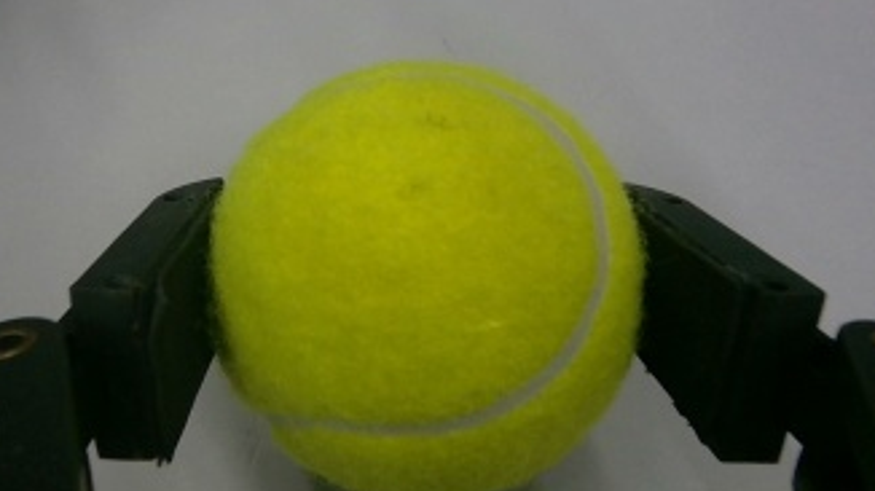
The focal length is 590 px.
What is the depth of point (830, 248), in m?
0.129
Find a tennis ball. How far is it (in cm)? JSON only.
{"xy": [428, 264], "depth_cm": 7.0}
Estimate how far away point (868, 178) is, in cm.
13.6
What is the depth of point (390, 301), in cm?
6.9
